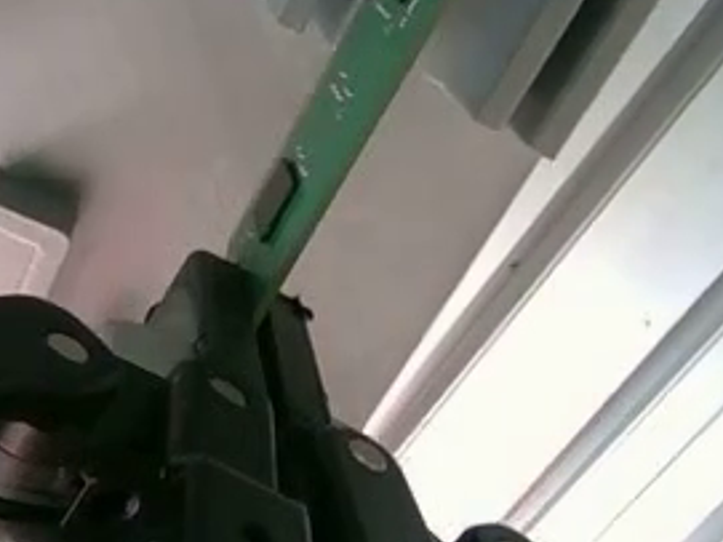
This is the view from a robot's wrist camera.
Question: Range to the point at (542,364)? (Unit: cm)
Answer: Approximately 23.1 centimeters

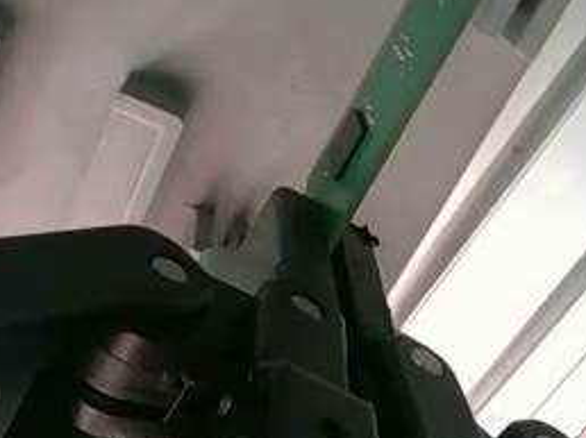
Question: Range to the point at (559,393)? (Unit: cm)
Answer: Approximately 28.0 centimeters

